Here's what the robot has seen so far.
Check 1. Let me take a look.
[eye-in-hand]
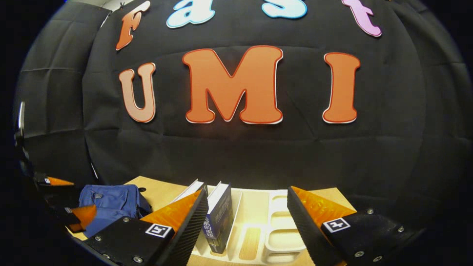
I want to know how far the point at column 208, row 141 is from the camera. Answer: 63.6 centimeters
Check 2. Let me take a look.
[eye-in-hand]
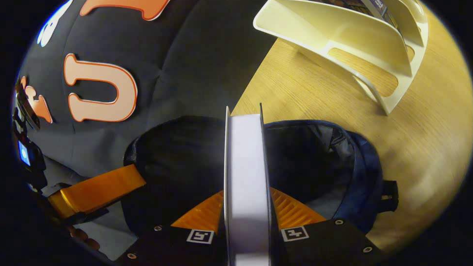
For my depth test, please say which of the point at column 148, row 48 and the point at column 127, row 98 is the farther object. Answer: The point at column 127, row 98
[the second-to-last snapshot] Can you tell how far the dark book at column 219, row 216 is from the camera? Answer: 34.8 centimeters
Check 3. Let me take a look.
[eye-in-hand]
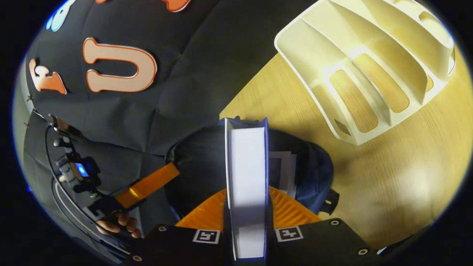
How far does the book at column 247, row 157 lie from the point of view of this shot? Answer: 12.5 centimeters
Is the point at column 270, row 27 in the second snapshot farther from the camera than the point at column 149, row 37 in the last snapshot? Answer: No
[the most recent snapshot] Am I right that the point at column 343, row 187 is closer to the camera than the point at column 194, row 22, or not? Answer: Yes
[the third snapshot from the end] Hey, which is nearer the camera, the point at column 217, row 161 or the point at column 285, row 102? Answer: The point at column 285, row 102
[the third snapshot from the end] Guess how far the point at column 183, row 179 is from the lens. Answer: 73.9 centimeters
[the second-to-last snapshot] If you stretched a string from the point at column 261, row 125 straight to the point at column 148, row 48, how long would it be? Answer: 43.1 centimeters
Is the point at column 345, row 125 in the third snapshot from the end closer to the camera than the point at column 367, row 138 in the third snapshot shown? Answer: No
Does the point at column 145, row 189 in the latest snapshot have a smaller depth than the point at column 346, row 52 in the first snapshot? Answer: Yes
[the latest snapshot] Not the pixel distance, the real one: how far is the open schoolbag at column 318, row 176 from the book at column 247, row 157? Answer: 25.0 centimeters
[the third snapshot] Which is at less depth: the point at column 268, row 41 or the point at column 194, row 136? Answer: The point at column 194, row 136
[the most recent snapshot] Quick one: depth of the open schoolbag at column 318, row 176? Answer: 29.2 centimeters
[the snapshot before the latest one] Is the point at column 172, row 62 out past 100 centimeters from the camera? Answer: No
